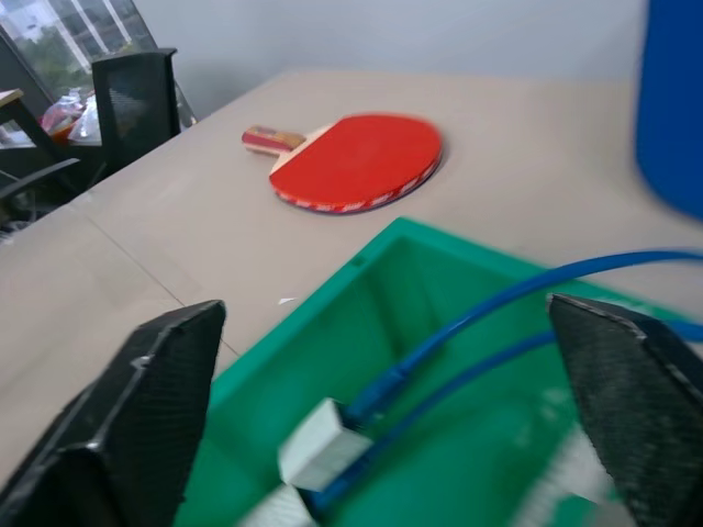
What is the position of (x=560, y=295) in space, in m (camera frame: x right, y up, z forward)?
(0.048, -0.007, 0.096)

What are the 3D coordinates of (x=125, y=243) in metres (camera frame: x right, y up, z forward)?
(-0.253, 0.024, 0.492)

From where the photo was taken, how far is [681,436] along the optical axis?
63mm

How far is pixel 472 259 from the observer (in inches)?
7.04

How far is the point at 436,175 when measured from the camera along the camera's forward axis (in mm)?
379

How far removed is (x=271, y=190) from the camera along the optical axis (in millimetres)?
464

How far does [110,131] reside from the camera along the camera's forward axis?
3.546ft

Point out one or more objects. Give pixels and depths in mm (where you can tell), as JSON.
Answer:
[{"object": "white coupler", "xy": [320, 444], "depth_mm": 166}, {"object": "blue cable", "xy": [497, 301]}]

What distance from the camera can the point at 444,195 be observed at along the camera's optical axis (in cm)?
35.3

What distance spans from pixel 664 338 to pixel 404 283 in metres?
0.131

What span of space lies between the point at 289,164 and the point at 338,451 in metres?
0.352

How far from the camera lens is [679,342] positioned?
68 millimetres

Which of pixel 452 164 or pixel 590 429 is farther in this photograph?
pixel 452 164

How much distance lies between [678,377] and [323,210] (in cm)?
34.2

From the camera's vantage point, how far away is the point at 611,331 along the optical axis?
0.249 feet

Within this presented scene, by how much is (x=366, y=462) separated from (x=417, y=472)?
0.073 feet

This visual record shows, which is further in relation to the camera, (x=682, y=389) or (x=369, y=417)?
(x=369, y=417)
